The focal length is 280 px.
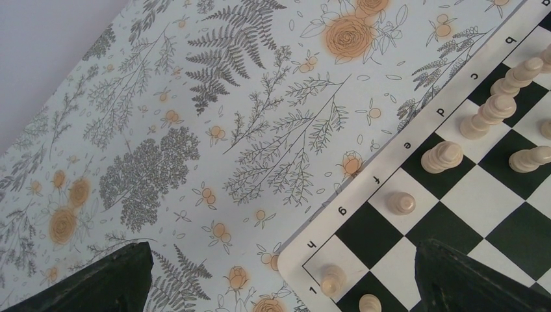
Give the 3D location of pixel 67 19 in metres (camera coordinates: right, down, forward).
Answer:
(-0.246, -0.160, 0.327)

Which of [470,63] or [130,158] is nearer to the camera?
[470,63]

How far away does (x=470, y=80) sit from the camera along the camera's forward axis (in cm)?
21.8

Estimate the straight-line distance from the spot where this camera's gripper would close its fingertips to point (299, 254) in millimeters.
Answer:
144

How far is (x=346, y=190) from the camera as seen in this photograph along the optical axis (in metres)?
0.229

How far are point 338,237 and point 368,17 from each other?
0.643ft

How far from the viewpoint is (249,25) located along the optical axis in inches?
11.46

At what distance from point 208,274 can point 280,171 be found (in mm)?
113

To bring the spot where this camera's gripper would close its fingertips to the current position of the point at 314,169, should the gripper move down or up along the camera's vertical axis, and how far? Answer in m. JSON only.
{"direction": "up", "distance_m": 0.022}

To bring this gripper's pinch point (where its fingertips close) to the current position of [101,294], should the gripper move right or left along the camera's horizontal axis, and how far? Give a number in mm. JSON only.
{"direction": "left", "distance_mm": 46}

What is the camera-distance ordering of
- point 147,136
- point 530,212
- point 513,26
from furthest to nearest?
point 147,136, point 513,26, point 530,212

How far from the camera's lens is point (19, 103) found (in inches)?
13.83

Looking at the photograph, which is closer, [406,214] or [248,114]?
[406,214]

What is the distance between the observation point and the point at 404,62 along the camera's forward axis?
23.7 centimetres

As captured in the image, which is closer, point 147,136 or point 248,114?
point 248,114

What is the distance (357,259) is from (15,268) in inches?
15.12

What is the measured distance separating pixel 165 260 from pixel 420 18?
319 millimetres

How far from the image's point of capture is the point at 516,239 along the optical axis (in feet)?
0.627

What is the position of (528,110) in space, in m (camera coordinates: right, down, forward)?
(0.184, -0.033, 0.204)

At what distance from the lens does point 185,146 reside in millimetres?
286

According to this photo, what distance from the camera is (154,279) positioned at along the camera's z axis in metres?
0.268

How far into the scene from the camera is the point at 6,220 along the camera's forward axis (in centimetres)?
34.2

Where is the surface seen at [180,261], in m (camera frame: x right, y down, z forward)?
(-0.091, 0.100, 0.263)

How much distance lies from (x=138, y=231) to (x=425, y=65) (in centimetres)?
30.8

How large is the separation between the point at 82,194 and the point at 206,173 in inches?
6.25

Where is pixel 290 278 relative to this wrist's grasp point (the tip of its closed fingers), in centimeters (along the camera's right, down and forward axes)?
(1.0, 6.6, 13.4)

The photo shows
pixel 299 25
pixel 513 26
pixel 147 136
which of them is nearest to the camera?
pixel 513 26
